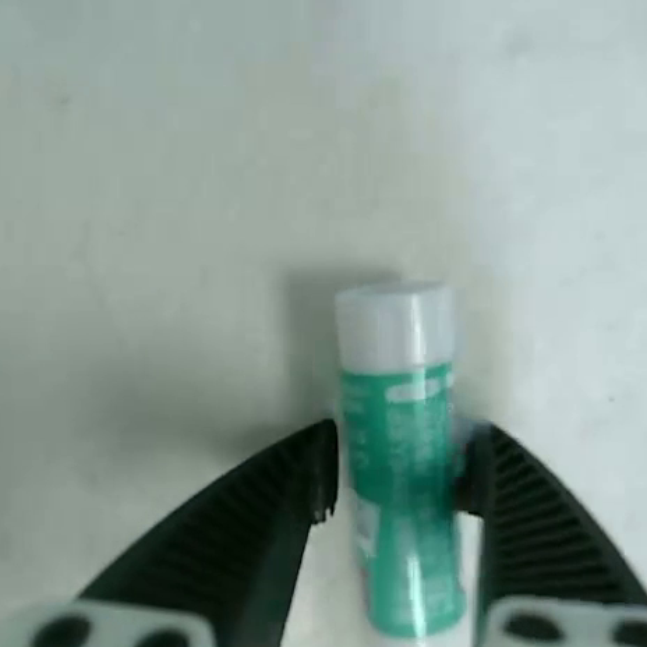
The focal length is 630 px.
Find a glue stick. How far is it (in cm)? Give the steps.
Pixel: (395, 325)
Edge pixels: (350, 478), (453, 472)
Span in pixels = sqrt((453 - 350)^2 + (478 - 472)^2) = 103 px
True span: about 2.2 cm
Distance from the camera = focal length * true span / span in pixels = 630 * 2.2 / 103 = 13.5 cm
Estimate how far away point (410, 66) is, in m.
0.13
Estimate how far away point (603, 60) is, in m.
0.13
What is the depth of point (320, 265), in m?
0.14
